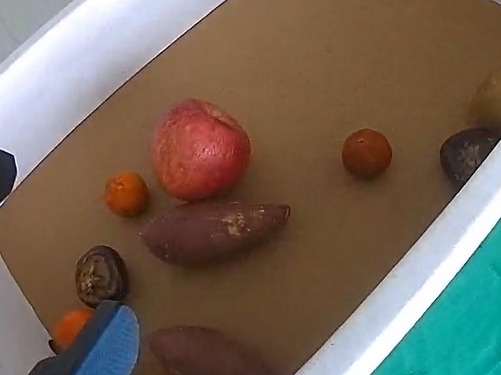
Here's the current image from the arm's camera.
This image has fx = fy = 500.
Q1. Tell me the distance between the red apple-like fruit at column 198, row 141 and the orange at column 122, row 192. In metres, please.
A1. ~0.073 metres

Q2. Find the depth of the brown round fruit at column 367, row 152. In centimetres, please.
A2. ~30.5 centimetres

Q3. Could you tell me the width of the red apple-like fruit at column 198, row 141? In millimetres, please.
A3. ~60 millimetres

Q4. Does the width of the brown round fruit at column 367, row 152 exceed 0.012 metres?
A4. yes

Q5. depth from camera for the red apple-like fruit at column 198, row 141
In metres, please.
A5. ~0.288 metres

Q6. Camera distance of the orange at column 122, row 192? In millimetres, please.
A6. ~314 millimetres

